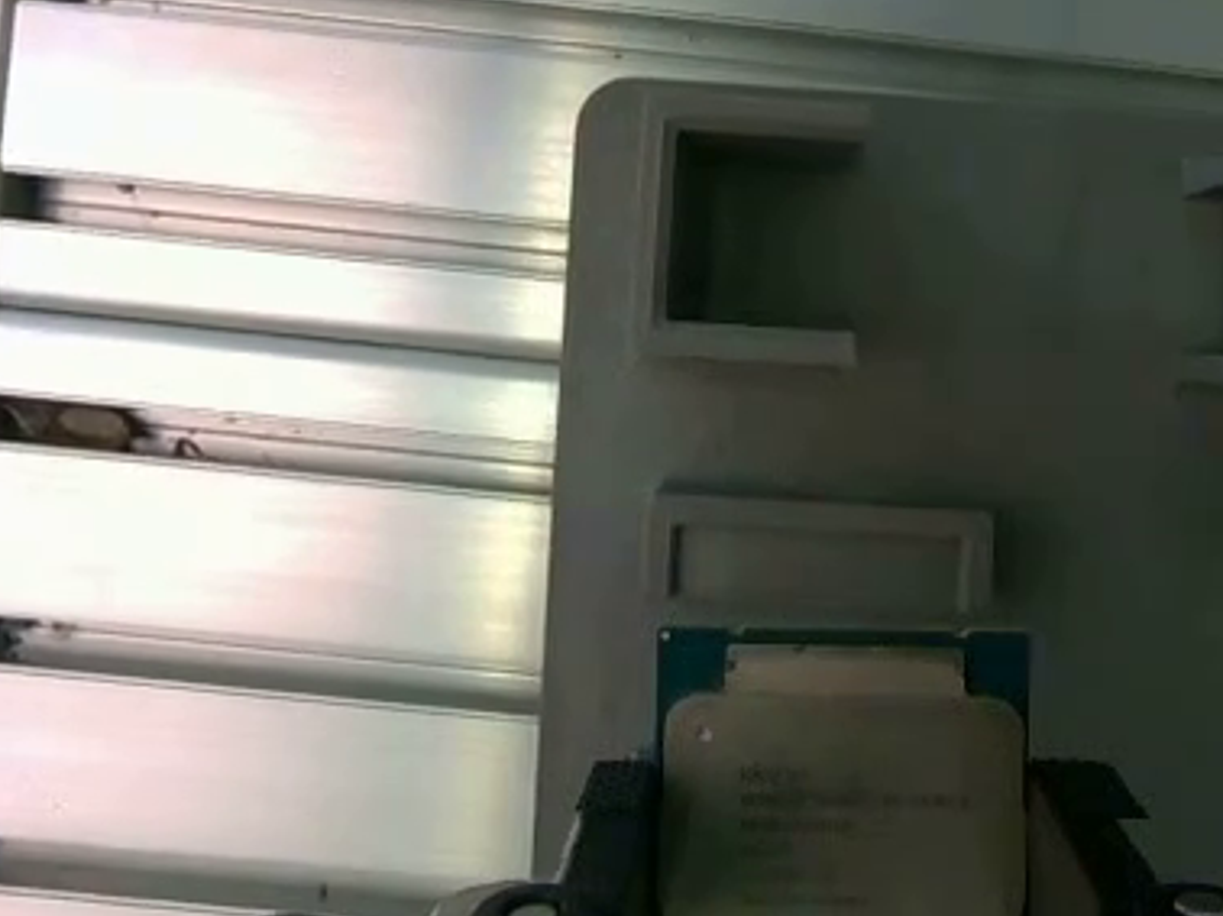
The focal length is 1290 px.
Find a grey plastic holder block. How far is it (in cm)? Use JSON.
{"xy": [719, 551], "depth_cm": 21.4}
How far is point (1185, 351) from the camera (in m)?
0.225
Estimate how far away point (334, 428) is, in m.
0.230
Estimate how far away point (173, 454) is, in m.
0.231
